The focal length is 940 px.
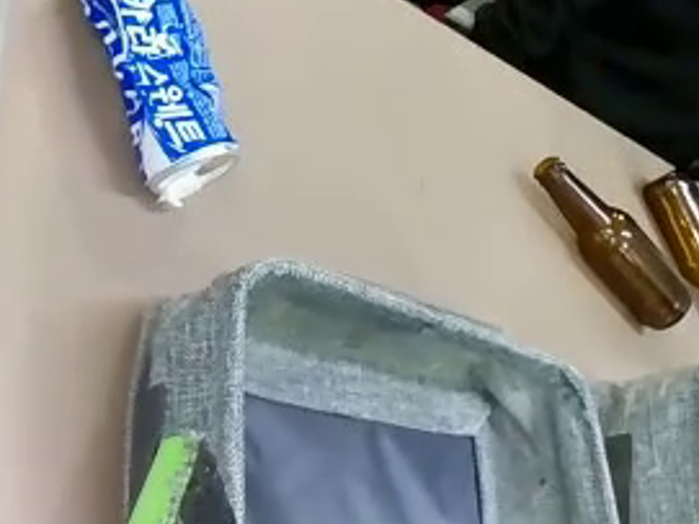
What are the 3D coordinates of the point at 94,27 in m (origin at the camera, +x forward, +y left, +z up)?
(0.488, 0.141, 0.126)

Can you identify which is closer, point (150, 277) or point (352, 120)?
point (150, 277)

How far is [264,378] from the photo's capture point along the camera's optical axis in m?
0.476

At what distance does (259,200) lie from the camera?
0.534m

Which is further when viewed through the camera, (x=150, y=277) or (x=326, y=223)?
(x=326, y=223)

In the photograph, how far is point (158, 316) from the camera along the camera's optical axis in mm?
431

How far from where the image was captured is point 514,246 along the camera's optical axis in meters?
0.705

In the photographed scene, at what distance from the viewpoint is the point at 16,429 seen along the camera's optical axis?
37.9 centimetres

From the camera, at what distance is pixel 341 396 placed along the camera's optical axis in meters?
0.509

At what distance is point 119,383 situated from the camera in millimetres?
424

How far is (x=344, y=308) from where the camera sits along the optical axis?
17.75 inches

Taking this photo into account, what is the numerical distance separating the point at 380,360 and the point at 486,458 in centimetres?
11.2

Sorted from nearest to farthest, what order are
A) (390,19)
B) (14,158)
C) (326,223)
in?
(14,158) < (326,223) < (390,19)

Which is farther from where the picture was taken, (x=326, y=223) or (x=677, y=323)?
(x=677, y=323)

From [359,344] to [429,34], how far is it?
1.096 feet

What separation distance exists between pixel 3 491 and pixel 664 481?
0.414 meters

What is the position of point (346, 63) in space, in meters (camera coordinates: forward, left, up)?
(0.642, 0.003, 0.138)

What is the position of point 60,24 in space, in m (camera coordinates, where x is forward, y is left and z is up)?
(0.473, 0.156, 0.124)

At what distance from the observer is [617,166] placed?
35.05 inches

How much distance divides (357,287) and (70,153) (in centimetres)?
15.8

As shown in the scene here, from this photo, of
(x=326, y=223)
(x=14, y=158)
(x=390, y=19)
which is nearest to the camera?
(x=14, y=158)

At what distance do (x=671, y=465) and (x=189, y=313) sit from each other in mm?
350

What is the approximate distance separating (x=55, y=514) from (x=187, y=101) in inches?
8.19
